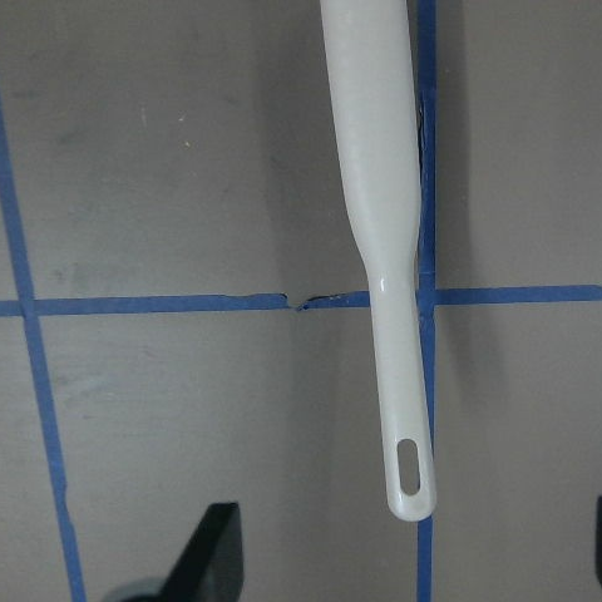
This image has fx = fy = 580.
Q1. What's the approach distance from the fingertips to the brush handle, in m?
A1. 0.126 m

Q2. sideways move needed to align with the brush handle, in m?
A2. Left: 0.015 m

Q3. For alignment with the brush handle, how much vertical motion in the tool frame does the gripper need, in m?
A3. Up: 0.166 m

